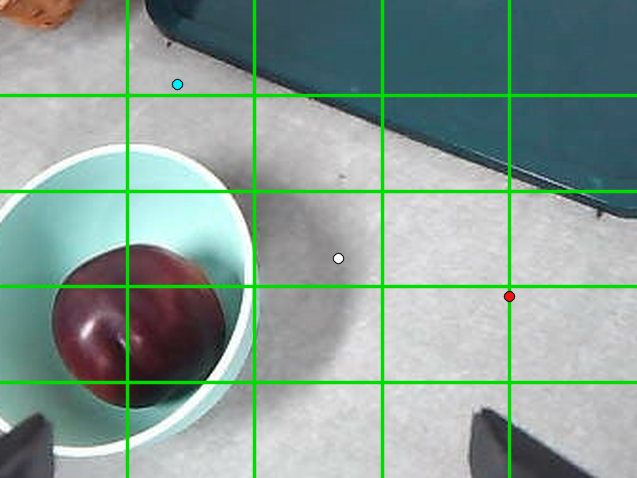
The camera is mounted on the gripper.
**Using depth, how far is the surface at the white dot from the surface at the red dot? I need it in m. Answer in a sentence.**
A straight line from the surface at the white dot to the surface at the red dot would be 0.069m long.

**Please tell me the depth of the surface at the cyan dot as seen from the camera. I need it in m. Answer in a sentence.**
Relative to the camera, the surface at the cyan dot sits at a depth of 0.407m.

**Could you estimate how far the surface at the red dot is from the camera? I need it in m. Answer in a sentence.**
From the lens, the surface at the red dot is about 0.332m away.

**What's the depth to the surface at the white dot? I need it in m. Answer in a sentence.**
From where the picture was taken, the surface at the white dot is about 0.354m away.

